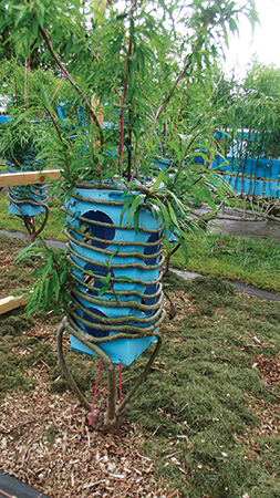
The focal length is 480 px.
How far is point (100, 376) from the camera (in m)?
1.83
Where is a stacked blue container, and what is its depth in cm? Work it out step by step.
Pixel: (121, 271)
Edges: (101, 189), (127, 364)
Span in the image = sqrt((127 - 101)**2 + (364 - 189)**2) = 177 px
Real span ~ 49.0 cm
Distance = focal length * real span / span in the image = 480 * 49.0 / 177 = 132.9 cm
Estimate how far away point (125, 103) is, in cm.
125.1
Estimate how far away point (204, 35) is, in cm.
118.1
